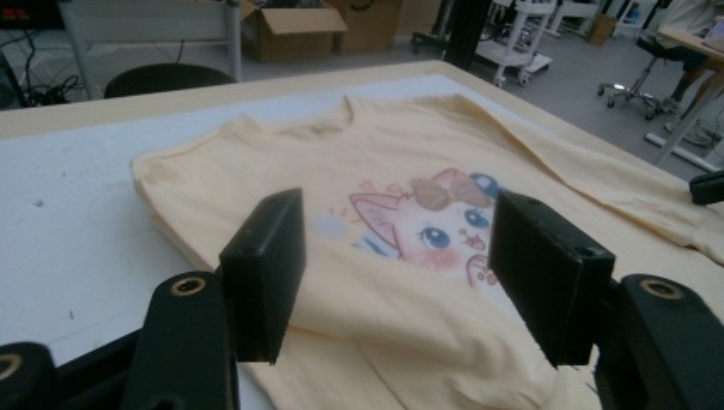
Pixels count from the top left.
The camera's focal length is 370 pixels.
Q1. In terms of depth, which comes first from the camera: pixel <135, 19> or pixel <644, 96>? Use a full sentence.
A1. When pixel <135, 19> and pixel <644, 96> are compared by distance to the camera, the closer is pixel <135, 19>.

Q2. I'm wondering how far pixel <286, 58> is from pixel <280, 26>. Use a full sentence.
A2. The real-world distance between pixel <280, 26> and pixel <286, 58> is approximately 0.24 m.

Q3. What's the distance from my viewpoint to pixel <280, 26>? Tell me briefly.
A3. From the lens, pixel <280, 26> is about 2.05 m away.

Q4. Tell me which of pixel <489, 381> and pixel <381, 35> sits nearer to the lens. Use a full sentence.
A4. Between pixel <381, 35> and pixel <489, 381>, the nearer to the camera turns out to be pixel <489, 381>.

